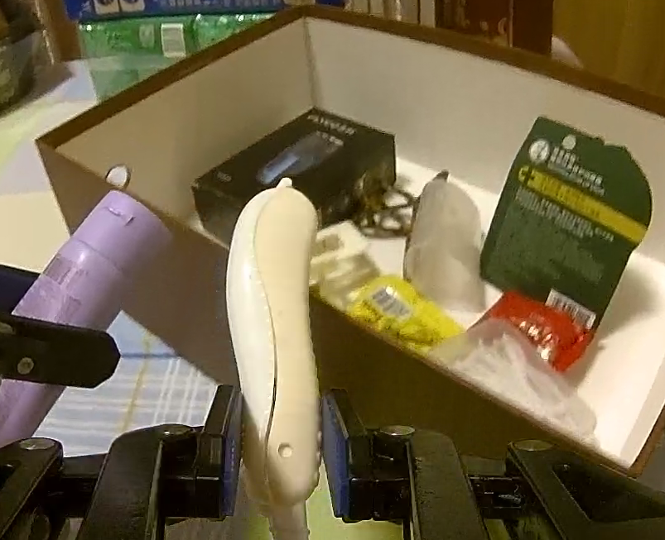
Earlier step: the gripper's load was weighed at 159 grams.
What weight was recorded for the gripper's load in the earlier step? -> 159 grams
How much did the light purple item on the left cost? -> The photo can't show what it cost.
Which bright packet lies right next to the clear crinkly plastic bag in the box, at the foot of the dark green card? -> The red packet
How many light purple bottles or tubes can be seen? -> There is one light purple bottle or tube.
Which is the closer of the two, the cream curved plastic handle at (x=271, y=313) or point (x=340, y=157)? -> The cream curved plastic handle at (x=271, y=313)
